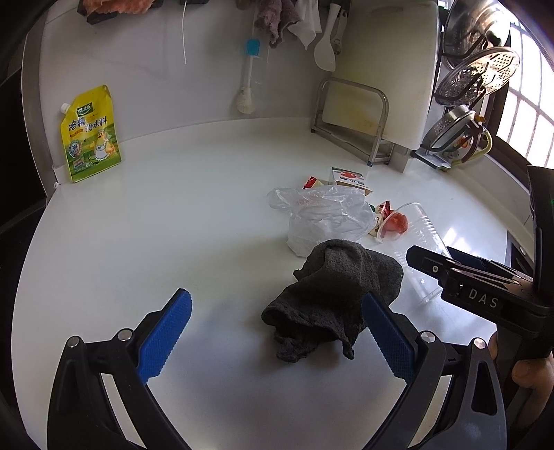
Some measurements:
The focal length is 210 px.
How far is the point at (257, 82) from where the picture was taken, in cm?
39.3 cm

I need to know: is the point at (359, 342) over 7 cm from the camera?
yes

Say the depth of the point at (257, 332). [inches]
5.9 in

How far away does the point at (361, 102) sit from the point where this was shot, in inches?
14.8 in

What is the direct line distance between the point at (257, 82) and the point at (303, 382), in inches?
20.7 in

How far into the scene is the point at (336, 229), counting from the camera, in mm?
151 mm

